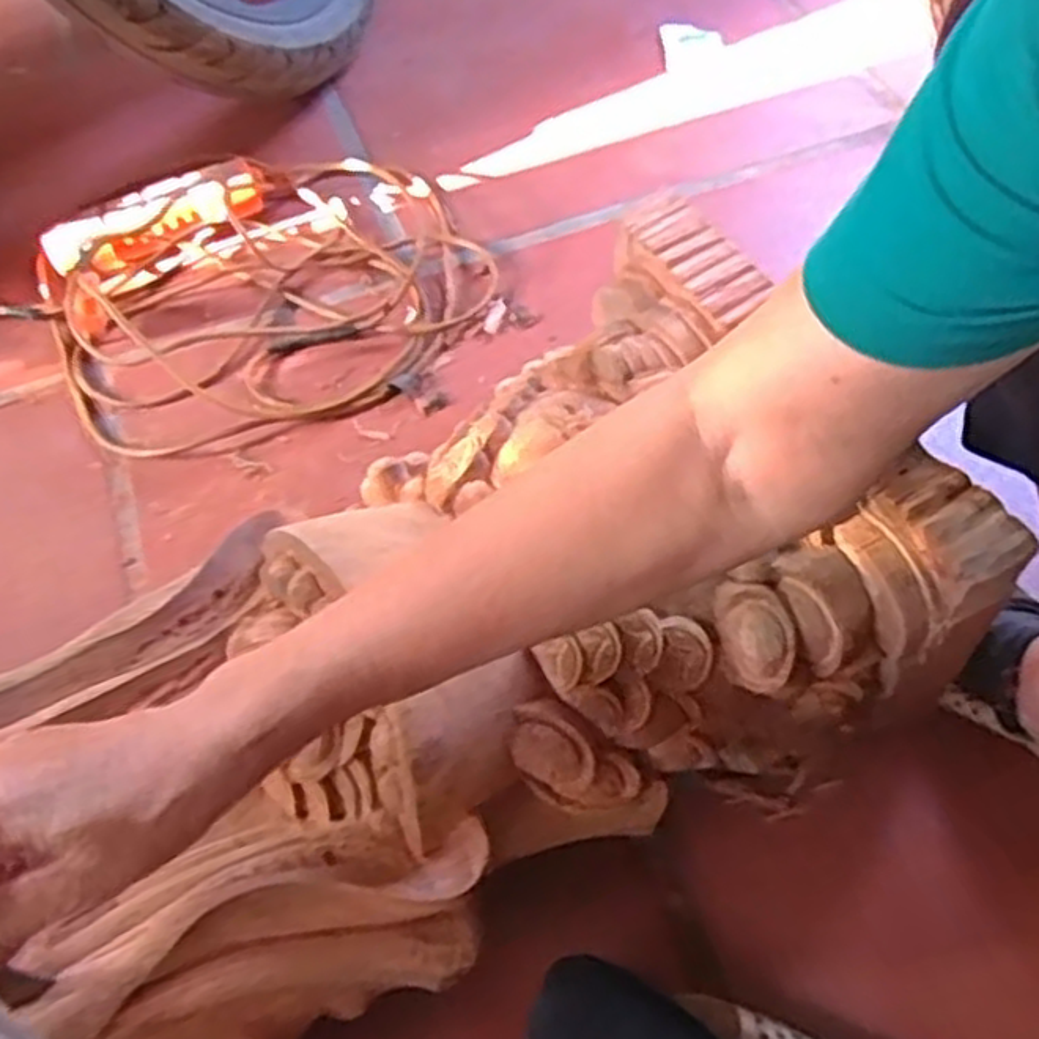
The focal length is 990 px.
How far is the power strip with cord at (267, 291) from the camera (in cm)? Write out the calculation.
Edge pixels: (66, 387), (494, 256)
True size ~ 38.4 cm
Apparent size = sqrt((494 - 66)**2 + (387 - 256)**2) = 448 px
Distance from the camera = focal length * true size / apparent size = 990 * 38.4 / 448 = 84.9 cm
